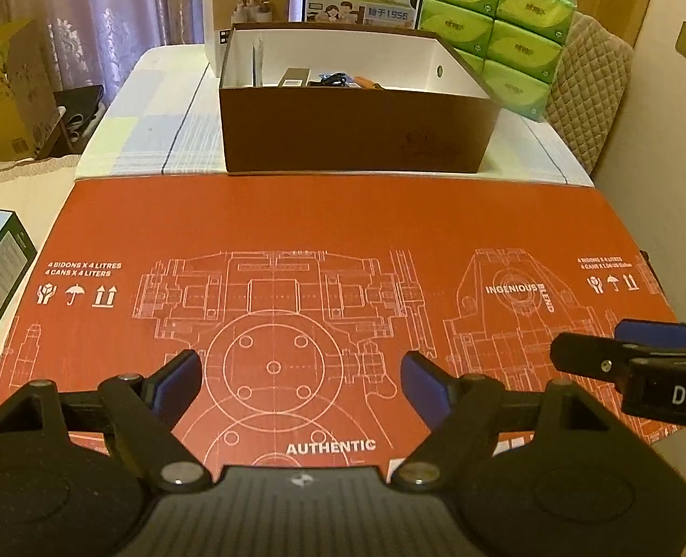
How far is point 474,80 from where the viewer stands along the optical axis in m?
0.494

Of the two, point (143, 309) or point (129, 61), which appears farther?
point (129, 61)

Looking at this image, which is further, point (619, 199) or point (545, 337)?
point (619, 199)

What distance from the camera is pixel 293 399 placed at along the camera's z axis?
314mm

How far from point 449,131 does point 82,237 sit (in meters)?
0.453

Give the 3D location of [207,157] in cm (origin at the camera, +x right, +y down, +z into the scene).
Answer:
(-17.4, -15.6, 48.5)

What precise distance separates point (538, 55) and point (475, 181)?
0.301m

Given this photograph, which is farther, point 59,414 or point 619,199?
point 619,199

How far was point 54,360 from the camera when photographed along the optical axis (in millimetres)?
292

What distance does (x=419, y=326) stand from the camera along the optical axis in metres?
0.372

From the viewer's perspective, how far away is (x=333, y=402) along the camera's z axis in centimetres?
31.6

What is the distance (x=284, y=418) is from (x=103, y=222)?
0.992 feet

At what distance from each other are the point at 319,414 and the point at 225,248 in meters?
0.196

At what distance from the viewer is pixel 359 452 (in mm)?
293

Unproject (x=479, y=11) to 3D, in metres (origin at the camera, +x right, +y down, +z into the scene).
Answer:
(0.246, -0.449, 0.555)

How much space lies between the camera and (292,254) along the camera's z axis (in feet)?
1.338

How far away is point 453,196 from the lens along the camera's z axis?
0.497 metres

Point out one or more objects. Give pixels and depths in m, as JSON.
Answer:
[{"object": "brown open box", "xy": [350, 130], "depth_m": 0.448}, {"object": "small white-and-tan box", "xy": [247, 1], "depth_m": 0.528}, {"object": "red printed cardboard sheet", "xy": [312, 239], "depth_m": 0.423}]
